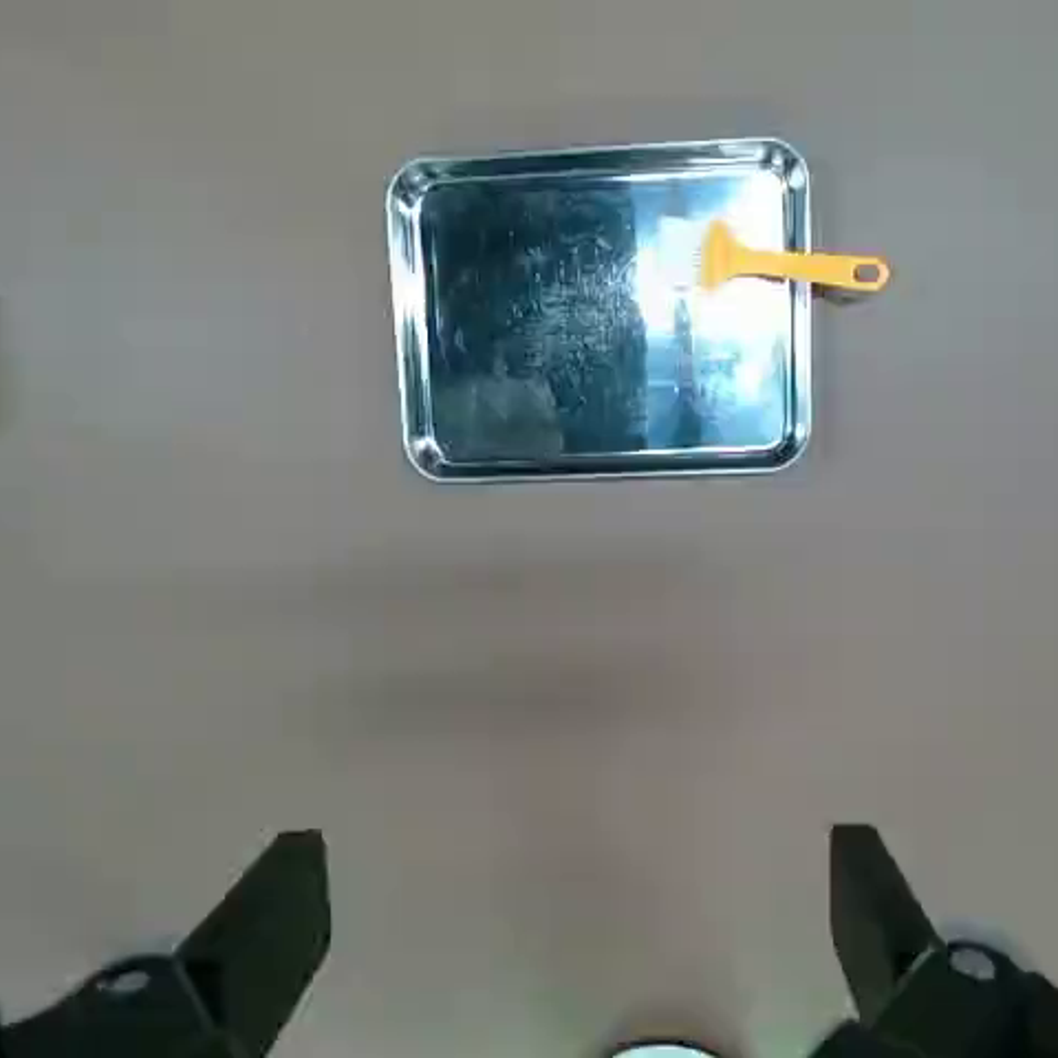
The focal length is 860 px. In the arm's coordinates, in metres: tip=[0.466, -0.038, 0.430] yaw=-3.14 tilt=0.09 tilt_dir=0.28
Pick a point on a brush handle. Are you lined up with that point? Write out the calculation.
Brush handle: pixel (829, 270)
Going straight down, the gripper lands at: (676, 525)
Offset right in the image: about 0.095 m
Offset up in the image: about 0.162 m
Image right, in the arm's axes = (cos(yaw), sin(yaw)) = (cos(-3.14), sin(-3.14)) = (-1.000, -0.002)
Image up, in the arm's axes = (-sin(yaw), cos(yaw)) = (0.002, -1.000)
Move = offset right * image right + offset up * image up = 0.095 * (-1.000, -0.002) + 0.162 * (0.002, -1.000) = (-0.095, -0.162) m
Goal = tip + move = (0.466, -0.038) + (-0.095, -0.162) = (0.371, -0.200) m
Length of the move = sqrt((-0.095)^2 + (-0.162)^2) = 0.188 m
Lined up (within 0.02 m)? 0.188 >= 0.02, so no
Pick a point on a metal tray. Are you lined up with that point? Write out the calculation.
Metal tray: pixel (565, 347)
Going straight down, the gripper lands at: (676, 525)
Offset right in the image: about -0.073 m
Offset up in the image: about 0.118 m
Image right, in the arm's axes = (cos(yaw), sin(yaw)) = (cos(-3.14), sin(-3.14)) = (-1.000, -0.002)
Image up, in the arm's axes = (-sin(yaw), cos(yaw)) = (0.002, -1.000)
Move = offset right * image right + offset up * image up = -0.073 * (-1.000, -0.002) + 0.118 * (0.002, -1.000) = (0.073, -0.118) m
Goal = tip + move = (0.466, -0.038) + (0.073, -0.118) = (0.539, -0.156) m
Length of the move = sqrt(0.073^2 + (-0.118)^2) = 0.139 m
Lined up (within 0.02 m)? 0.139 >= 0.02, so no
